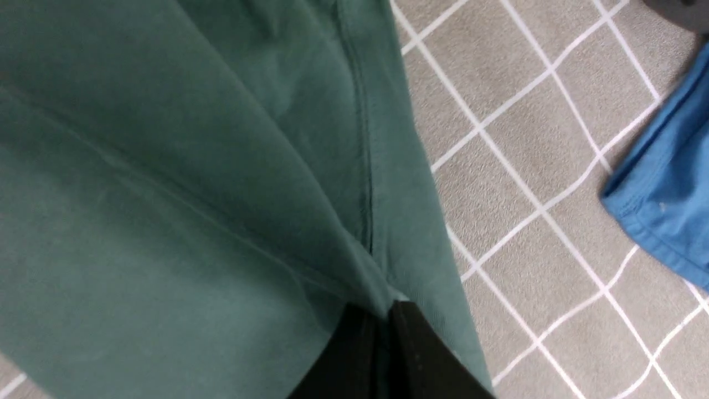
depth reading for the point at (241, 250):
182 mm.
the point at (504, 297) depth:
258 mm.
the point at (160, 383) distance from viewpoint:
184 mm.
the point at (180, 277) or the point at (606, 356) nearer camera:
The point at (180, 277).
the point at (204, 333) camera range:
184 mm.
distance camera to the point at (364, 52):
196 mm.
